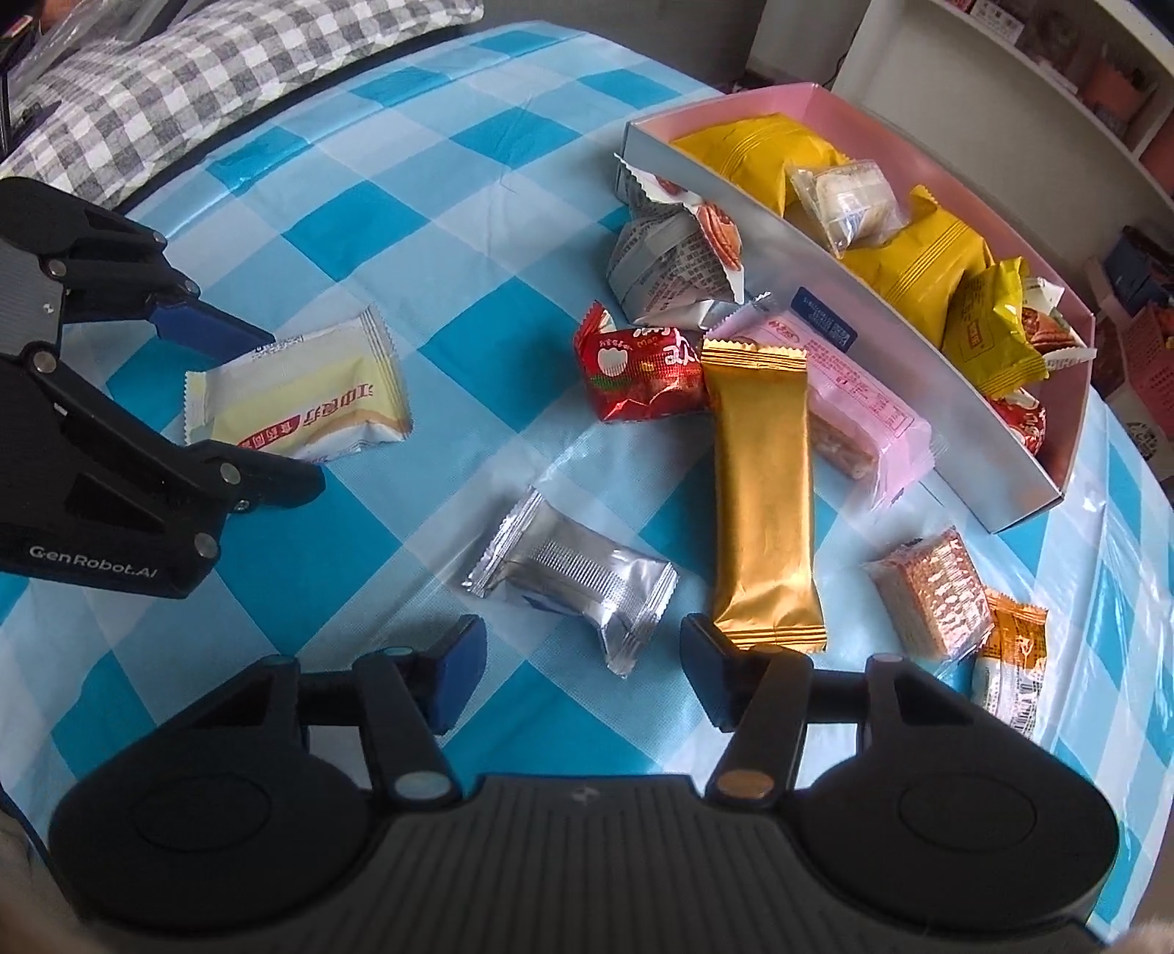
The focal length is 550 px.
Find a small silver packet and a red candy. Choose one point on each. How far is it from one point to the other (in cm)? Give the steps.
Small silver packet: at (560, 564), depth ≈ 16.5 cm
Red candy: at (637, 372), depth ≈ 17.3 cm
Gap across the image ≈ 6.6 cm
Depth gap = 17.3 - 16.5 = 0.8 cm
Total distance = sqrt(gap across the image^2 + depth gap^2) = sqrt(6.6^2 + 0.8^2) = 6.6 cm
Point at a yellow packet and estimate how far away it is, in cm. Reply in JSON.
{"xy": [988, 346], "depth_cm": 17.7}
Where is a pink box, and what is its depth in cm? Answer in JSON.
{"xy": [1000, 481], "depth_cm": 17.9}
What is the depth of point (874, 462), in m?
0.175
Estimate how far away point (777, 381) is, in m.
0.178
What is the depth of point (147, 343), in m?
0.188
